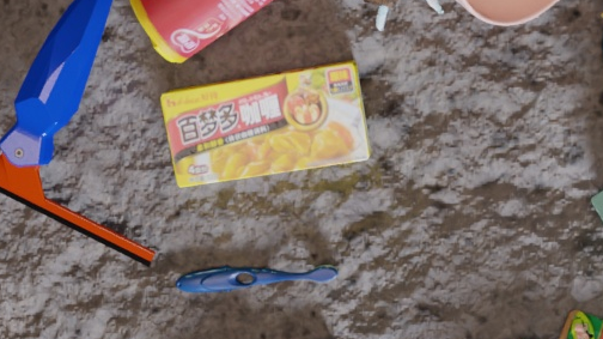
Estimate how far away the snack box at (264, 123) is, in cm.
84.0
